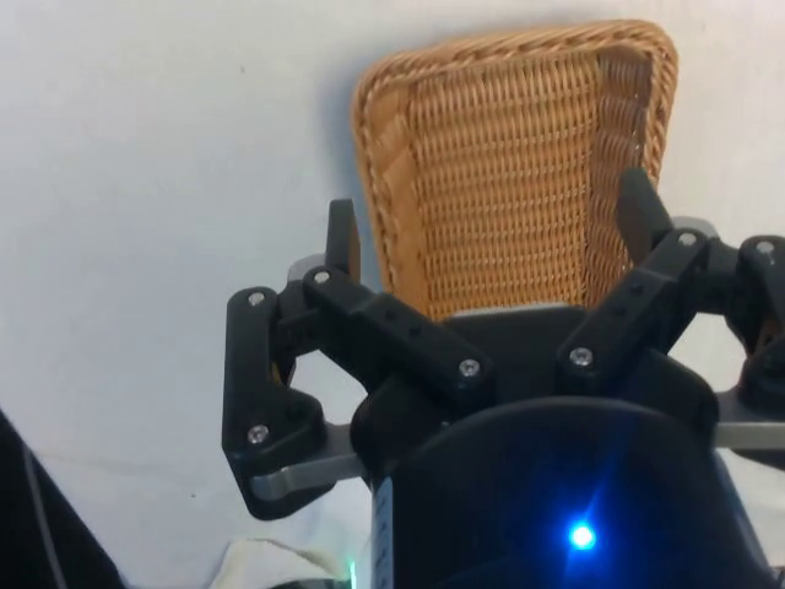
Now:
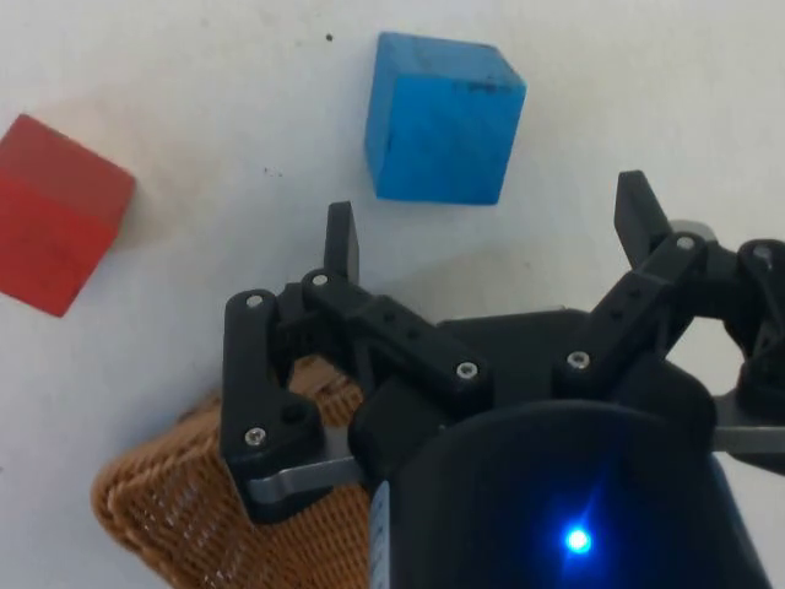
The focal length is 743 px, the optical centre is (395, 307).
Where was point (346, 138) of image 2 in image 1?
out of view
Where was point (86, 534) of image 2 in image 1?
[274, 161]
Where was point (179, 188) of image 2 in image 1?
out of view
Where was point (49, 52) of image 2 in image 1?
out of view
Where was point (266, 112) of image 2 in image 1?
out of view
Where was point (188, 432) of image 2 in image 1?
[458, 46]
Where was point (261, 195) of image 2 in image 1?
out of view
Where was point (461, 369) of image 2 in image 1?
moved
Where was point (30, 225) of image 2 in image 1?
out of view
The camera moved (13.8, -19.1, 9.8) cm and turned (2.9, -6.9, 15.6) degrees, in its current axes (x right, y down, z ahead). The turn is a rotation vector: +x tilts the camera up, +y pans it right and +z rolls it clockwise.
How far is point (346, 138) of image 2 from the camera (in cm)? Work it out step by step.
Match in image 1: out of view, so can't triangulate
Depth ≈ 32.3 cm
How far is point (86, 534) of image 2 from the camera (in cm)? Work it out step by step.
Match in image 1: (274, 161)
Lens distortion: small
Without the rotation = (274, 161) rotated by (-2.9, 6.9, -15.6) degrees = (335, 226)
Parallax in y = 226 - 534 = -308 px
Pixels from centre = 226 - 307 = -81 px
Depth = (focal length * move down - pixels from centre * move ahead) / parallax = (743 * (-19.1) - (-81) * 9.8) / (-308) = (-14191.3 - (-793.8)) / (-308) = -13397.5 / (-308) = 43.5 cm
